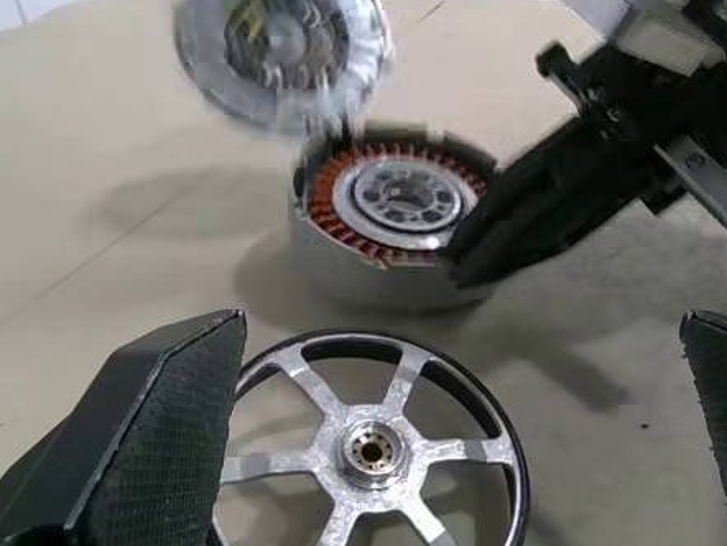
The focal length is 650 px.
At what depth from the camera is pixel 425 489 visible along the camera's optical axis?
149 mm

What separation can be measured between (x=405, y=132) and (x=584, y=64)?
7.4 centimetres

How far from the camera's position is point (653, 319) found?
20.0 cm

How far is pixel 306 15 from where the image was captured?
0.196 meters

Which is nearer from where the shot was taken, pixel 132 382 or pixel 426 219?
pixel 132 382

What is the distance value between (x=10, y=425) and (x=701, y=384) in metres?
0.177

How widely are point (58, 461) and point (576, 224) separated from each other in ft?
0.475

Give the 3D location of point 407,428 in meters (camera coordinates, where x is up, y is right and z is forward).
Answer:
(-0.033, 0.009, 0.136)

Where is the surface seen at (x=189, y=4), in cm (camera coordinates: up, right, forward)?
(7.8, -5.0, 19.0)

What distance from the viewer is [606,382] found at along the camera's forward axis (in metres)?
0.180

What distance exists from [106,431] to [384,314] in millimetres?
145

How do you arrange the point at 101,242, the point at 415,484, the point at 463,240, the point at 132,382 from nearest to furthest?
1. the point at 132,382
2. the point at 415,484
3. the point at 463,240
4. the point at 101,242

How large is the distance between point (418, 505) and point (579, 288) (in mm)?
118

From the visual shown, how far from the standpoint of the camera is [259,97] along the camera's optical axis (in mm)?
208

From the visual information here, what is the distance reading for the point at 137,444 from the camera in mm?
67

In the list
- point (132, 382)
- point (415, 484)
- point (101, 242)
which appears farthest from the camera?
point (101, 242)

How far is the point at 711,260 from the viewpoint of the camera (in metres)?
0.222

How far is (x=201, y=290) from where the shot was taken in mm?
230

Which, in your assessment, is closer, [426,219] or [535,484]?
[535,484]

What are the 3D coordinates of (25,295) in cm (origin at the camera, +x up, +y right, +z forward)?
(-0.8, -11.9, 23.5)

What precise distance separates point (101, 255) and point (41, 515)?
0.212 metres

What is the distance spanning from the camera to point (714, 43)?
0.132 meters

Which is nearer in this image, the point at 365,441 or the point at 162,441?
the point at 162,441
